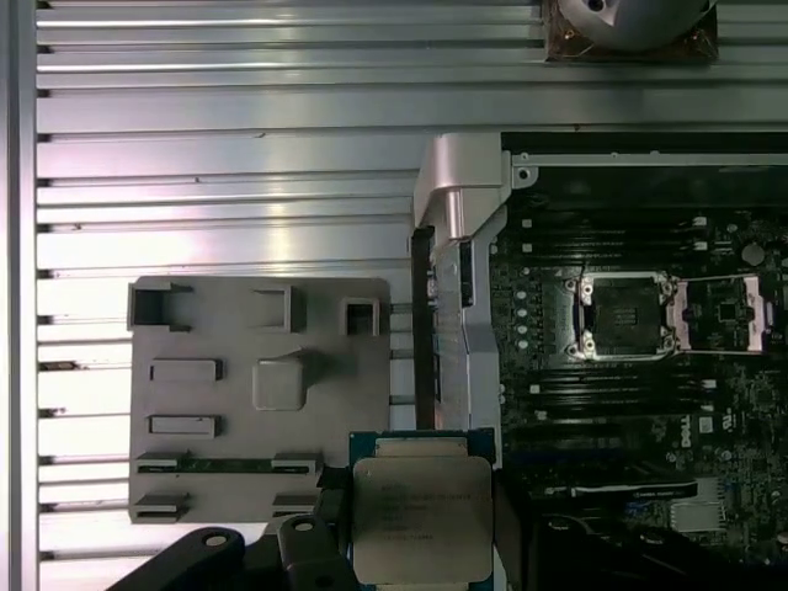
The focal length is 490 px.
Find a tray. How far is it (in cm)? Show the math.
Location: (234, 333)
Edge pixels: (131, 399), (393, 399)
Span in the image = 393 - 131 = 262 px
Real span: about 22.2 cm
Depth = focal length * real span / span in the image = 490 * 22.2 / 262 = 41.5 cm
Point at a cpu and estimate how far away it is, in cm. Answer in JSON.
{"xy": [421, 518], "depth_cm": 14.8}
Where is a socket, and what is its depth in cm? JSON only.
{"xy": [622, 315], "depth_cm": 41.2}
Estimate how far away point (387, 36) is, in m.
0.439
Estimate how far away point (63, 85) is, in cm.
42.6
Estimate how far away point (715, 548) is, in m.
0.412
